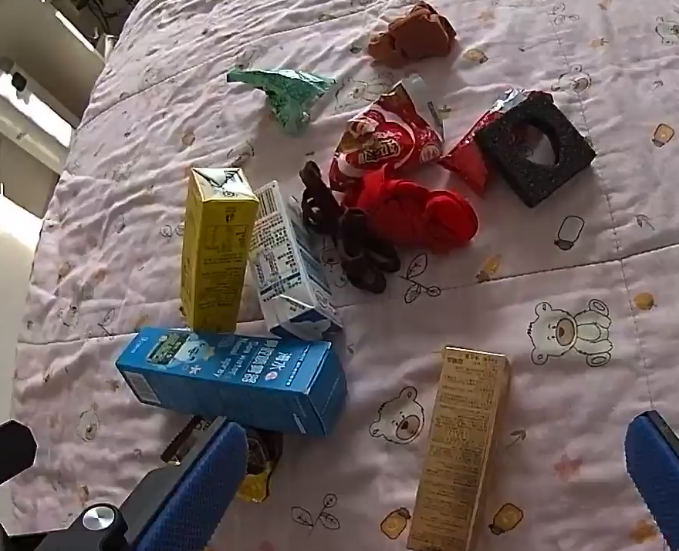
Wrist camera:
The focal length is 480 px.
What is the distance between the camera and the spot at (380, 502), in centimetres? 28.8cm
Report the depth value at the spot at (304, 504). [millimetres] 309mm
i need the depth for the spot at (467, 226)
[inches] 11.9in
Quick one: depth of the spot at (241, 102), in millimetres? 489mm
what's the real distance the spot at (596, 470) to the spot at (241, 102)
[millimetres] 476mm
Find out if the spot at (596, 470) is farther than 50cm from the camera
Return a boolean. false
